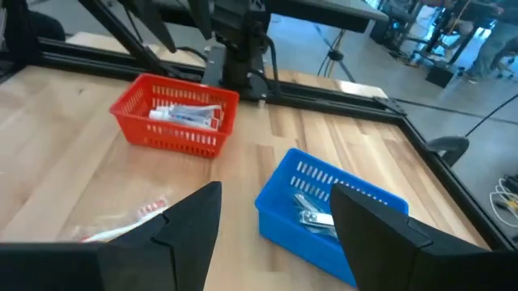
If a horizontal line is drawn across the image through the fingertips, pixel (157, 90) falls above it.
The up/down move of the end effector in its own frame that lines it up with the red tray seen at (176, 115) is 4 cm down.
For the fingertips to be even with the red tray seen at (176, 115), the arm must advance 28 cm.
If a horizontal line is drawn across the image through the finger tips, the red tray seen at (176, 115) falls above it.
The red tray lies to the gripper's left.
